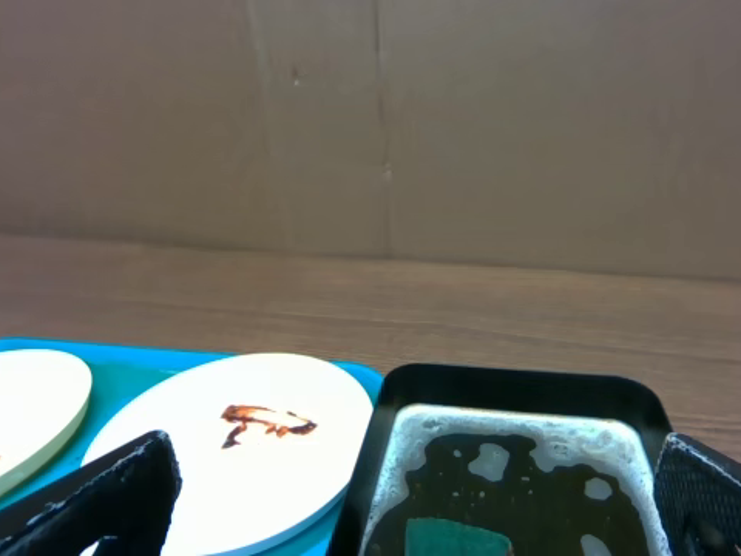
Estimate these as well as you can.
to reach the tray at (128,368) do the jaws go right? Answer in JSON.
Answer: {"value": false}
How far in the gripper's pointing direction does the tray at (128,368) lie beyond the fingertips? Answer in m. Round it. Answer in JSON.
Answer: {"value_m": 0.29}
